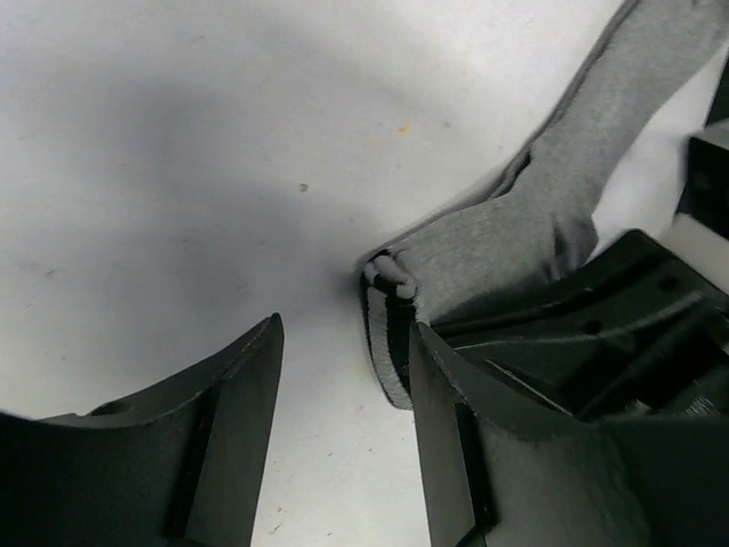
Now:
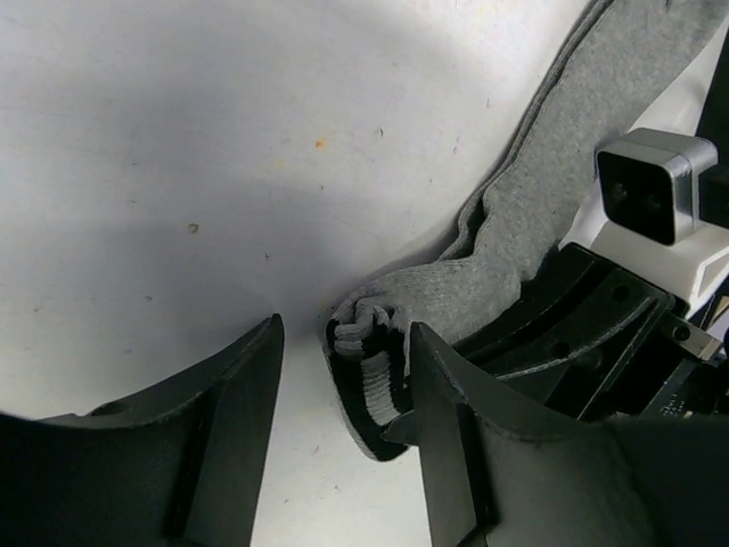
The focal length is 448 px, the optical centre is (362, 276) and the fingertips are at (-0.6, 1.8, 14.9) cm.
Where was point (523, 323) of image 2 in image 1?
[561, 297]
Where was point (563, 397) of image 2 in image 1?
[585, 375]
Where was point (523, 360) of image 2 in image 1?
[552, 330]
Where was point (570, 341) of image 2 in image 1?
[603, 320]
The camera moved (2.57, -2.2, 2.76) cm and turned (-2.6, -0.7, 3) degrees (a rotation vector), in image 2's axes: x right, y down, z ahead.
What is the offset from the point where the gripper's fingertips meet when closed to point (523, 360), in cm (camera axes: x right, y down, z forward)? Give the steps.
Same point in image 1: (552, 330)
Lens distortion: small
With the camera's turn undone = (552, 330) rotated by (2.6, 0.7, -3) degrees = (560, 300)
Parallax in y = 300 − 360 = -60 px
Pixels from centre = 300 − 276 = 24 px
Depth = (focal length × move down − pixels from centre × move ahead) ÷ parallax = (448 × (-2.2) − 24 × 2.76) ÷ (-60) = (-985.6 − 66.24) ÷ (-60) = -1051.84 ÷ (-60) = 17.5 cm
Right of the camera = (x − centre x) × depth ÷ focal length = (523 − 362) × 17.5 ÷ 448 = 6.3 cm
Down from the camera = (y − centre y) × depth ÷ focal length = (360 − 276) × 17.5 ÷ 448 = 3.3 cm
Offset = (right, down, depth) − fingertips = (6.3, 3.3, 17.5) − (-0.6, 1.8, 14.9) = (6.9, 1.5, 2.6) cm
Between the fingers? no
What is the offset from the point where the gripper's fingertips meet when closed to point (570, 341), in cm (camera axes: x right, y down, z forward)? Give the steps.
Same point in image 1: (603, 320)
Lens distortion: small
With the camera's turn undone = (603, 320) rotated by (2.6, 0.7, -3) degrees = (611, 287)
Parallax in y = 287 − 341 = -54 px
Pixels from centre = 287 − 276 = 11 px
Depth = (focal length × move down − pixels from centre × move ahead) ÷ parallax = (448 × (-2.2) − 11 × 2.76) ÷ (-54) = (-985.6 − 30.36) ÷ (-54) = -1015.96 ÷ (-54) = 18.8 cm
Right of the camera = (x − centre x) × depth ÷ focal length = (570 − 362) × 18.8 ÷ 448 = 8.7 cm
Down from the camera = (y − centre y) × depth ÷ focal length = (341 − 276) × 18.8 ÷ 448 = 2.7 cm
Offset = (right, down, depth) − fingertips = (8.7, 2.7, 18.8) − (-0.6, 1.8, 14.9) = (9.3, 0.9, 3.9) cm
Between the fingers? no
